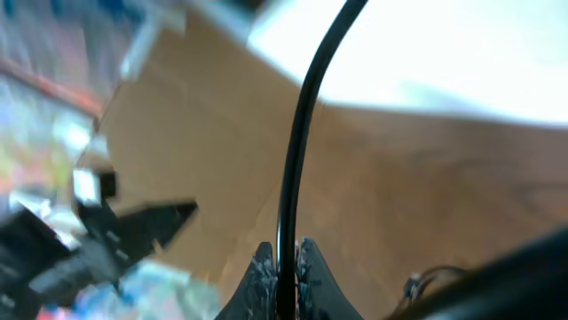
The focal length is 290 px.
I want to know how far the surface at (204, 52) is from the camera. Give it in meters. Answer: 0.906 meters from the camera.
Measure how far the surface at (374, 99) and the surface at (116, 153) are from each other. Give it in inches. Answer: I get 31.0 inches.
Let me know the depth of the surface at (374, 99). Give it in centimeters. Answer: 75.7 centimeters from the camera.
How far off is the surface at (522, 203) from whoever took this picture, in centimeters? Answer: The camera is 39.3 centimeters from the surface at (522, 203).
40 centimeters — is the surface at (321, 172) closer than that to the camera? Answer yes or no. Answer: No
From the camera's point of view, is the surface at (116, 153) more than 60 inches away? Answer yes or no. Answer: No
